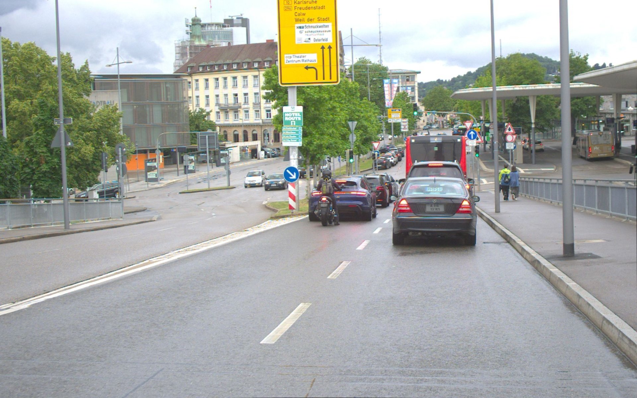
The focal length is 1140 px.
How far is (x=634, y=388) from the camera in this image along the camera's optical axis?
8.15 metres

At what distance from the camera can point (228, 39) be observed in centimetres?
4275

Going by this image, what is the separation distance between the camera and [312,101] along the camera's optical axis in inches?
2053

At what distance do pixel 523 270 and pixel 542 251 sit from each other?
6.31ft

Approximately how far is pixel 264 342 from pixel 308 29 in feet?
111

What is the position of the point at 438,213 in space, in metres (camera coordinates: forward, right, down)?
(22.11, 2.37, 0.36)

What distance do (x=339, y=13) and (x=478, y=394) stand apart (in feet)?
118

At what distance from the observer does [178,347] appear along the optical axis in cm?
965

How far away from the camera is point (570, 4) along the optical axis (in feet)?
55.5

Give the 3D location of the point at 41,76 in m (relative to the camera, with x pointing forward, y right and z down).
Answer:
(73.16, -17.69, -7.57)

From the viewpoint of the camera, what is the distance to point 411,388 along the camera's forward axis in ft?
26.3

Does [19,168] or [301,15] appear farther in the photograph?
[301,15]

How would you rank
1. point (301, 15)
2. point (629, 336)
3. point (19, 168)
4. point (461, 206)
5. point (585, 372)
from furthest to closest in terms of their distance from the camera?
point (301, 15)
point (19, 168)
point (461, 206)
point (629, 336)
point (585, 372)

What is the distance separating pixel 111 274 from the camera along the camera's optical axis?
1691 centimetres

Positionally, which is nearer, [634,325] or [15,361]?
[15,361]

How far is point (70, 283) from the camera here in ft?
50.7

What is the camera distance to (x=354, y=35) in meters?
42.9

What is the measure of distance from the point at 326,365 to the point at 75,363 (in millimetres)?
1953

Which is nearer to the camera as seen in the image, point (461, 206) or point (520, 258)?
point (520, 258)

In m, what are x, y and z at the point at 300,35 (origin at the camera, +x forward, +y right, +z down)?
(43.08, -0.60, -5.99)

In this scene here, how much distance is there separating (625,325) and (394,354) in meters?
2.31

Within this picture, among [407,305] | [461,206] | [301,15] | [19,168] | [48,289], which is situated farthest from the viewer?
[301,15]

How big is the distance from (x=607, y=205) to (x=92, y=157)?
46433 millimetres
